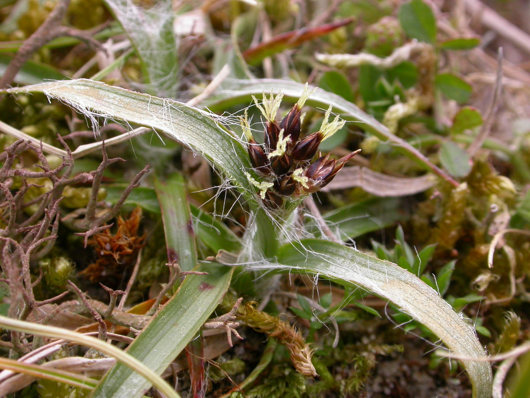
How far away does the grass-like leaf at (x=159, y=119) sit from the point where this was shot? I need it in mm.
40 mm
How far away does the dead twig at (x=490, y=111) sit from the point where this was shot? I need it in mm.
58 mm
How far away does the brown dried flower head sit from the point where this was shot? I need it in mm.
39 mm
